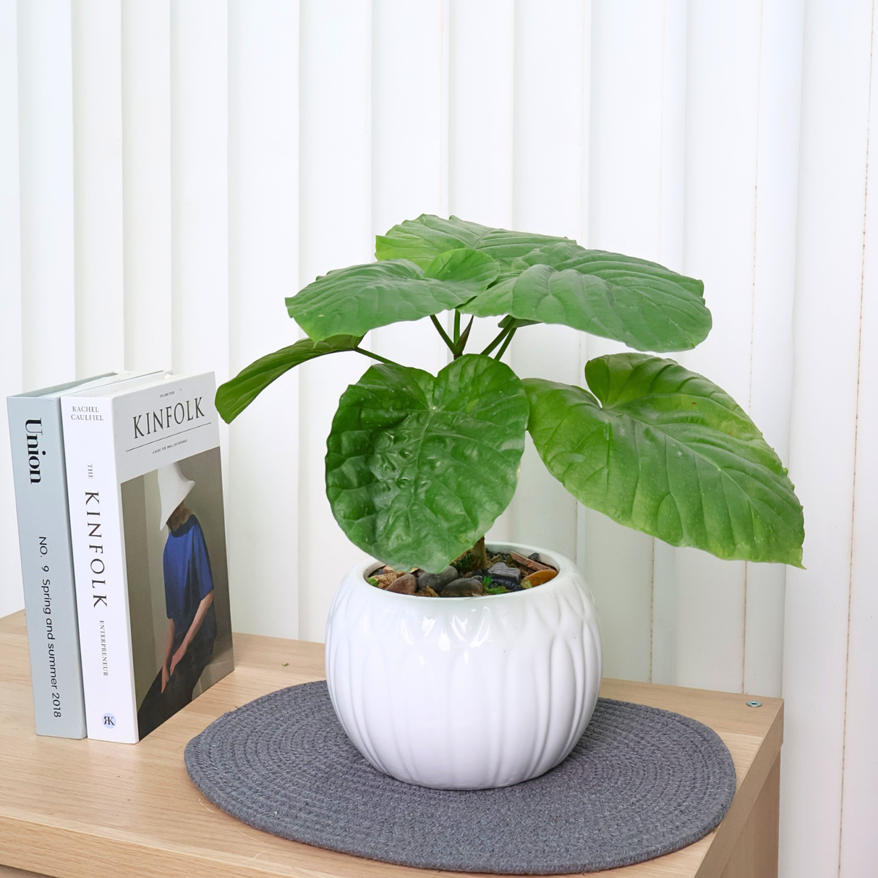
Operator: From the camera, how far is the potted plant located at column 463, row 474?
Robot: 81.0 centimetres
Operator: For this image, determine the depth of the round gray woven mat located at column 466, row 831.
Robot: 83.9 centimetres
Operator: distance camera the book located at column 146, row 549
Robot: 98.9 centimetres
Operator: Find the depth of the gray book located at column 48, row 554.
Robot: 97.7 centimetres
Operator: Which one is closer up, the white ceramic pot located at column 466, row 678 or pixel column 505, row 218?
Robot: the white ceramic pot located at column 466, row 678
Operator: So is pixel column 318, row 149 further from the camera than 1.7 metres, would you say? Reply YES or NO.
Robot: NO
